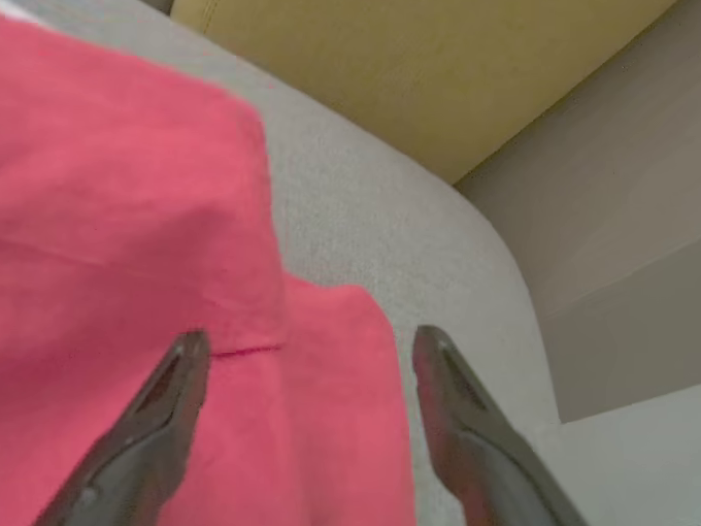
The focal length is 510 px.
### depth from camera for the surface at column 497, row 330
12.6 inches.

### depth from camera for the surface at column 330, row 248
10.0 inches.

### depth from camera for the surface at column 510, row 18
14.6 inches.

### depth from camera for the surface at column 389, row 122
17.4 inches.

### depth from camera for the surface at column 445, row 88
16.4 inches.

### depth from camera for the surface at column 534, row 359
13.4 inches.

